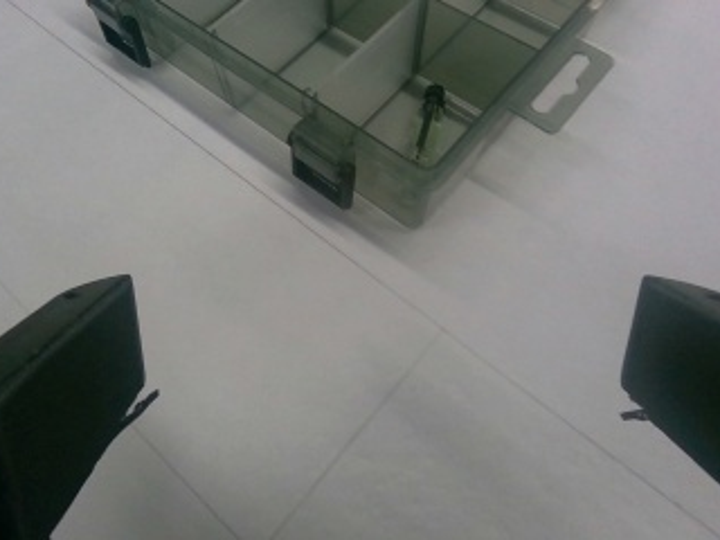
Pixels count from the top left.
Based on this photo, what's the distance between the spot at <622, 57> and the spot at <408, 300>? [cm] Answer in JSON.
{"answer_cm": 15.0}
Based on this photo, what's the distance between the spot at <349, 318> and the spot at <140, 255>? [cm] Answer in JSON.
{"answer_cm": 8.4}
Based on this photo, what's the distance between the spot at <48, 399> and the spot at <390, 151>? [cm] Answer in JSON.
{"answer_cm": 11.4}
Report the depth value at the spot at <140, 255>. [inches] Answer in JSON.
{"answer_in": 7.2}
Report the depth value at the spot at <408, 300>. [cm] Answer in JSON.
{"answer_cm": 17.6}
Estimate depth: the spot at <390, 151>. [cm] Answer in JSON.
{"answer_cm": 15.0}
